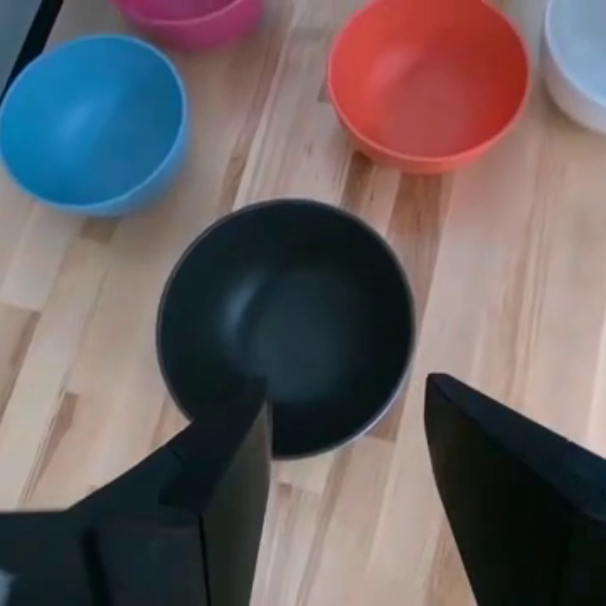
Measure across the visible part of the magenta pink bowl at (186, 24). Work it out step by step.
Physical size: about 10.7 cm
Edge pixels: (130, 25), (256, 25)
Size in the image = 256 - 130 = 126 px
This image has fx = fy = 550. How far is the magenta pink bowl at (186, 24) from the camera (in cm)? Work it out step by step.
Depth = focal length * physical size / size in the image = 550 * 10.7 / 126 = 46.7 cm
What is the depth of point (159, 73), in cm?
43.9
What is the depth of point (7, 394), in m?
0.448
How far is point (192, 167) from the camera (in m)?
0.484
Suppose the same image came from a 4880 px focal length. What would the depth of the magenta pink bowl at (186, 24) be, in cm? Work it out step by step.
Depth = focal length * physical size / size in the image = 4880 * 10.7 / 126 = 414.4 cm
